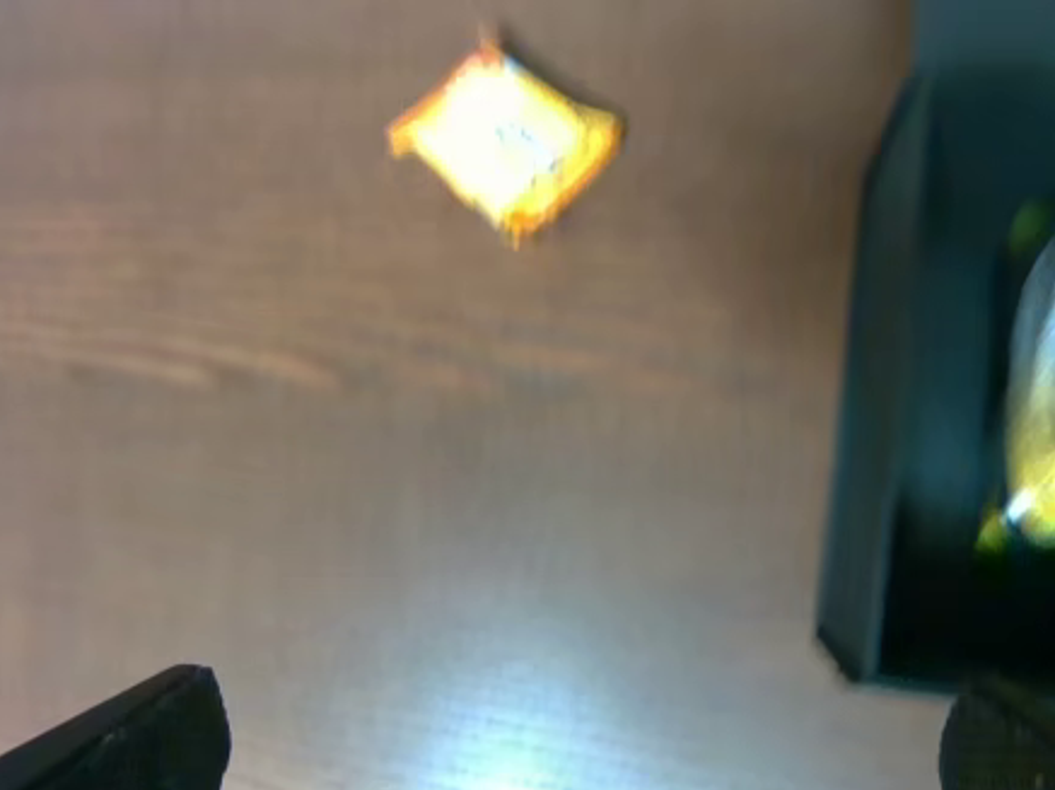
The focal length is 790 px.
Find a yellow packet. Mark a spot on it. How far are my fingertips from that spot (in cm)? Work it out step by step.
Where the fingertips would meet: pixel (570, 713), depth ≈ 9.5 cm
Yellow packet: pixel (505, 136), depth ≈ 30.5 cm
Forward = object depth - fingertip depth = 30.5 - 9.5 = 21.0 cm
Right of the fingertips ≈ -2.7 cm
Down from the fingertips ≈ -15.0 cm
Total distance = √(forward² + right² + down²) = √(21.0² + (-2.7)² + (-15.0)²) = 25.9 cm
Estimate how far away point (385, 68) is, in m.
0.348
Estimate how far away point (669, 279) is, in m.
0.317
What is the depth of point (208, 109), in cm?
36.2
